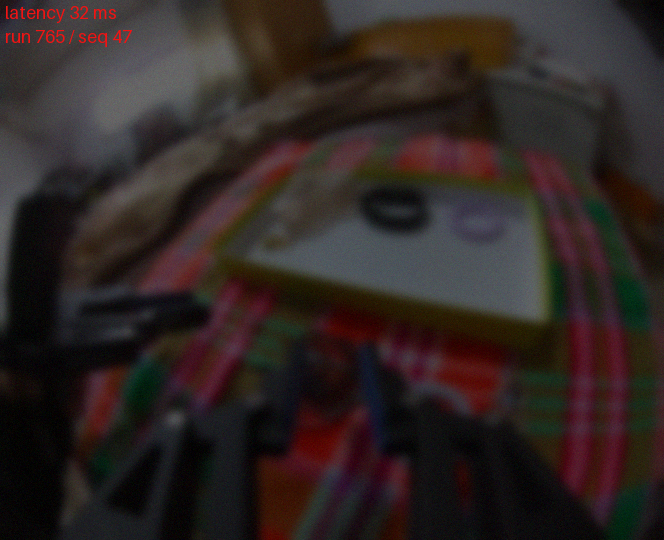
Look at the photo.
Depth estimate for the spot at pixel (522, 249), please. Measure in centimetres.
18.5 cm
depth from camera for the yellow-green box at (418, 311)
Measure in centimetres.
15.4 cm
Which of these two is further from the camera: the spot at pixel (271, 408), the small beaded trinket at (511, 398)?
the small beaded trinket at (511, 398)
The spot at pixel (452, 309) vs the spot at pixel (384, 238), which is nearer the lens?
the spot at pixel (452, 309)
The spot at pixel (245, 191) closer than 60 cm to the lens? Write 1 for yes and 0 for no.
1
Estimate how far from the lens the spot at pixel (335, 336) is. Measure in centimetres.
17.8 cm
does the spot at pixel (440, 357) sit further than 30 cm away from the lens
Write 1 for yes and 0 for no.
0
